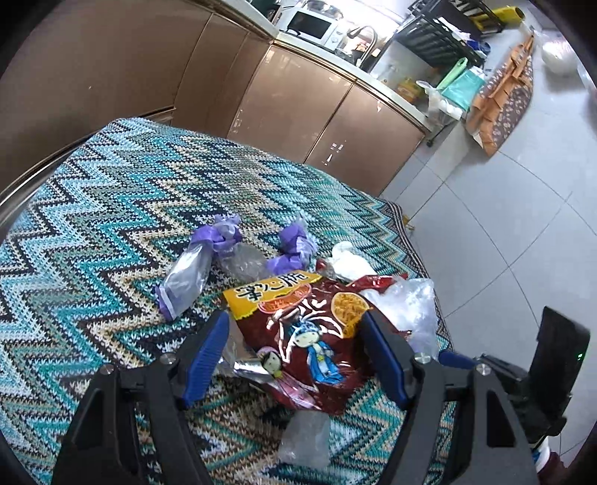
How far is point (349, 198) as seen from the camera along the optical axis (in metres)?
0.42

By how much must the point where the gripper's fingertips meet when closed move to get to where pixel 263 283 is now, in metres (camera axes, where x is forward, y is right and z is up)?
(0.008, -0.019, 0.015)

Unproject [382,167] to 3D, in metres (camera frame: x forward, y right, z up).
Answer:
(1.104, 0.465, 0.450)

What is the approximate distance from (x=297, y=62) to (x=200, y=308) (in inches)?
45.06

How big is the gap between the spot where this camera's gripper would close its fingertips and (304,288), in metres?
0.01

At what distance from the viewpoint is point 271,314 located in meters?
0.12

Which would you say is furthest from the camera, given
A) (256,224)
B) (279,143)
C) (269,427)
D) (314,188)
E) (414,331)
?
(279,143)

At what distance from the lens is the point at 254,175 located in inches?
12.56

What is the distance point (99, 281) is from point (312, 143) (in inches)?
45.07

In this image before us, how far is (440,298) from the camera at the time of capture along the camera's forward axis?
703 millimetres

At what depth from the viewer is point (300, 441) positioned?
104mm

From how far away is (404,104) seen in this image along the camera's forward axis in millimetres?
857

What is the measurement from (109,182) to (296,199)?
250 mm

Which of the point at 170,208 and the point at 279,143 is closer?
the point at 170,208

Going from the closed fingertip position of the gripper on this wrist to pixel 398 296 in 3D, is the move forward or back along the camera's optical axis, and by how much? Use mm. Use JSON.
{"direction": "forward", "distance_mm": 24}

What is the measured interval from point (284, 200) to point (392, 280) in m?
0.19

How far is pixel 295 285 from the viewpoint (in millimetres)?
136

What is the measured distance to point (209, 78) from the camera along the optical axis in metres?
0.55

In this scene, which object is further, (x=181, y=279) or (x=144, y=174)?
(x=144, y=174)

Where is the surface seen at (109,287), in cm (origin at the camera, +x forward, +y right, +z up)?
(12.7, -13.7, -2.6)

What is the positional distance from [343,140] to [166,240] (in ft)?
3.58

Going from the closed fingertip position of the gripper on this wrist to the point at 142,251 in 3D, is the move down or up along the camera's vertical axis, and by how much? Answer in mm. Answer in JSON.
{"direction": "up", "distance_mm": 35}

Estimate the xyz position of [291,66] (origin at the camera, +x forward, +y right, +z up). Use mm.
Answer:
(827, -17, 881)

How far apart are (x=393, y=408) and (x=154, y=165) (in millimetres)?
378

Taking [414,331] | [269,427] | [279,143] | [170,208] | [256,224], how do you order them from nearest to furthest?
[269,427], [414,331], [170,208], [256,224], [279,143]

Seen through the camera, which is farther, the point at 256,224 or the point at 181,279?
the point at 256,224

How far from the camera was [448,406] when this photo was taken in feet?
0.64
